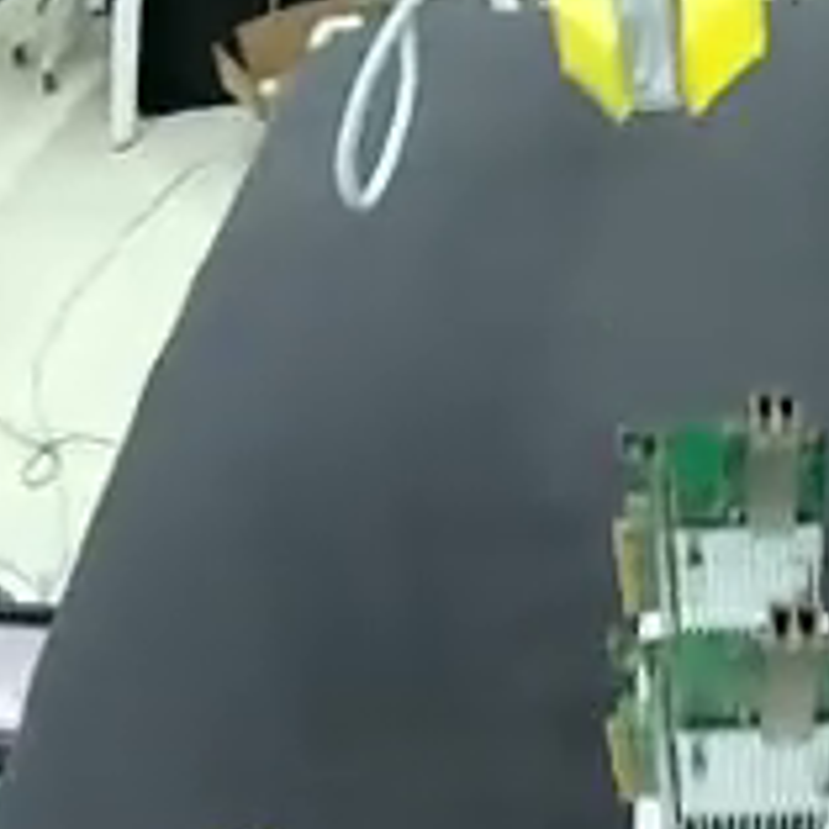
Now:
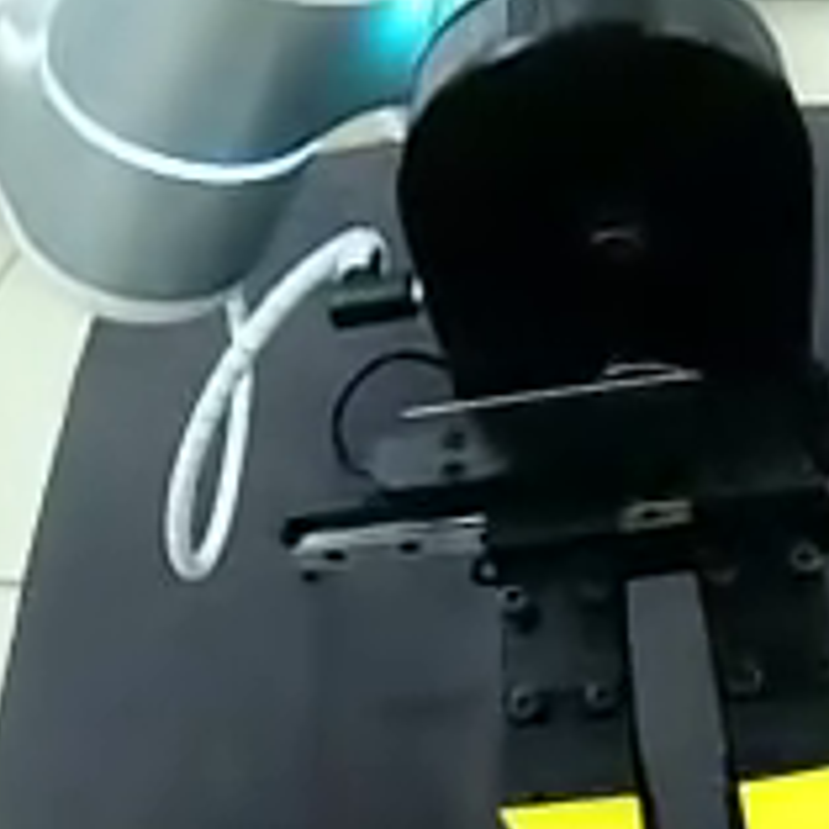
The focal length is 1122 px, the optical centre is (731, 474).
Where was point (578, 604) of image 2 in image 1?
moved
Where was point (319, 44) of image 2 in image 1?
out of view
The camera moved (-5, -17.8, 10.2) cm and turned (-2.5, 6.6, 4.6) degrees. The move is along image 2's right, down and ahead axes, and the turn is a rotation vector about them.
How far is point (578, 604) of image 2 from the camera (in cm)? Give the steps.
Same point in image 1: it moved, so can't triangulate
Depth ≈ 18.8 cm
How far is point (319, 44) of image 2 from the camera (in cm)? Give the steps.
Same point in image 1: out of view, so can't triangulate
Depth ≈ 28.0 cm
